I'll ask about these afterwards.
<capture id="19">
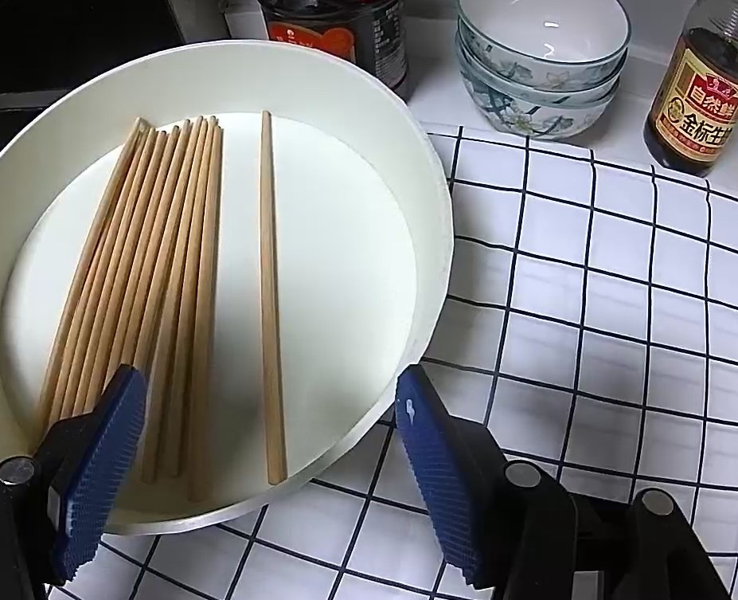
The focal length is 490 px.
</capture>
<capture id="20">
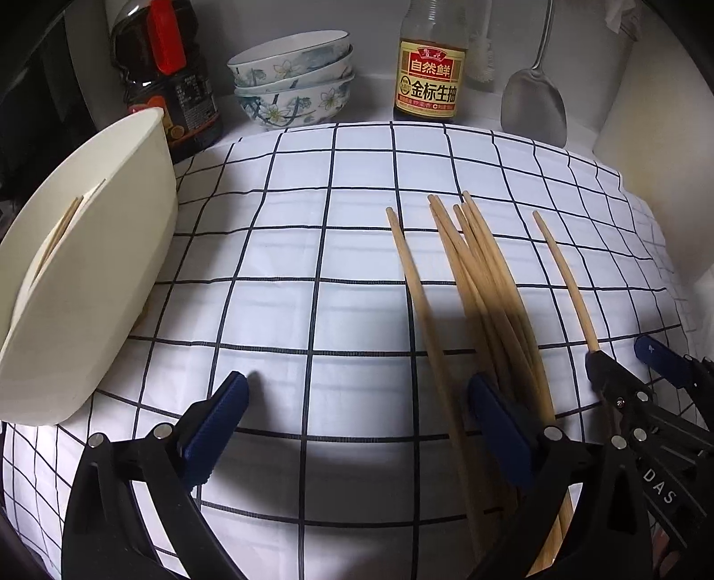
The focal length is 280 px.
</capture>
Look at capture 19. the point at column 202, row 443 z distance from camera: 22.1 cm.
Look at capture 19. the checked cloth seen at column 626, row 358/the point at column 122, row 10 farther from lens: The point at column 122, row 10.
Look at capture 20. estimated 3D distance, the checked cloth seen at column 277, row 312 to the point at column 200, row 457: 8.1 cm.
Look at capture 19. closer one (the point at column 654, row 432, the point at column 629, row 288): The point at column 654, row 432.
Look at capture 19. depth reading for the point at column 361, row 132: 28.0 cm.
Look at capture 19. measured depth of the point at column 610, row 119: 33.9 cm.
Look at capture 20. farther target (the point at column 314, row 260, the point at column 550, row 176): The point at column 550, row 176.
